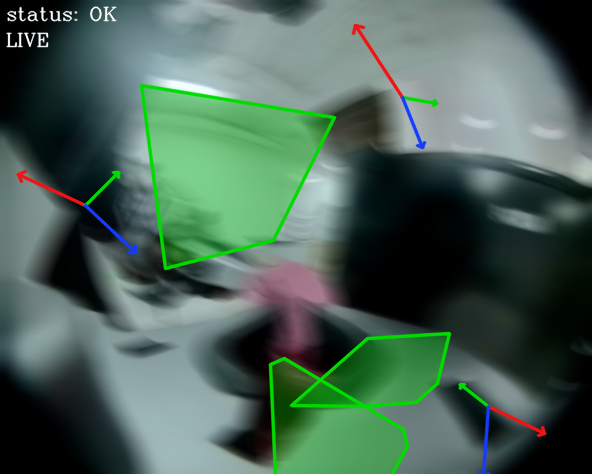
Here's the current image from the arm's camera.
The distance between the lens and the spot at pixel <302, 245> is 376 cm.
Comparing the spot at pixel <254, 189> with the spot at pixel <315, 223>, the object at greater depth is the spot at pixel <315, 223>.
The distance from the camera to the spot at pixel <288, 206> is 376 cm.
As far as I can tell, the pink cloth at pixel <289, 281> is 10 cm from the camera.
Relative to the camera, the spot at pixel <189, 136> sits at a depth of 202 cm.
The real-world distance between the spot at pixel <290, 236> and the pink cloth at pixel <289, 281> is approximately 395 cm.
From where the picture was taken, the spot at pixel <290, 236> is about 404 cm away.
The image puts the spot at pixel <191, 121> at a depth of 176 cm.
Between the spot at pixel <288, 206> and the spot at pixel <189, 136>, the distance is 283 cm.
